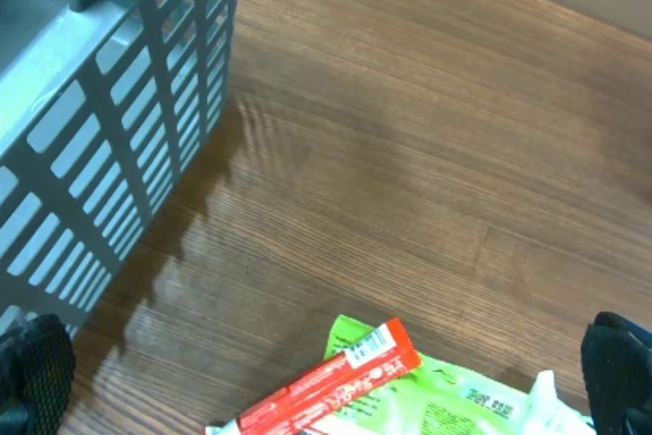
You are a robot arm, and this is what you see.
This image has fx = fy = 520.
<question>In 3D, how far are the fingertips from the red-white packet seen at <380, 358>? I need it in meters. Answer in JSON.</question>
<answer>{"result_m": 0.263}</answer>
